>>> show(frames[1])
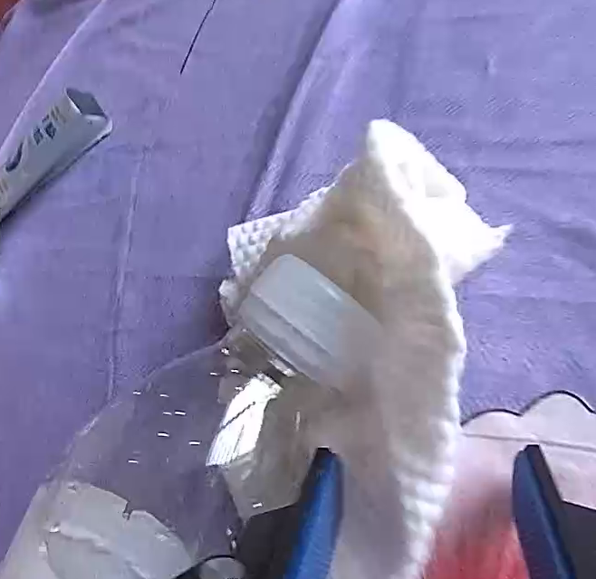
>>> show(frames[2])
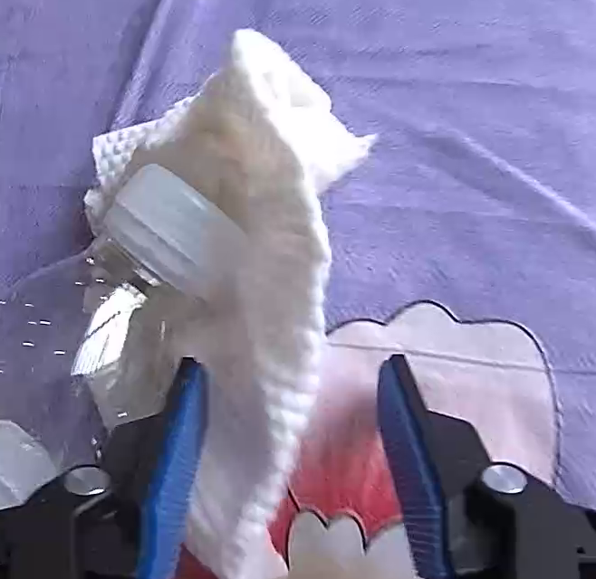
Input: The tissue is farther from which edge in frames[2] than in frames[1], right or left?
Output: right
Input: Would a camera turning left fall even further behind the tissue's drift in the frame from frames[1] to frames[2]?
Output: no
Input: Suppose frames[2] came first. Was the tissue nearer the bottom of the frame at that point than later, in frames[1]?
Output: no
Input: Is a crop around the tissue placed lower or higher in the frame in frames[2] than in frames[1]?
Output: higher
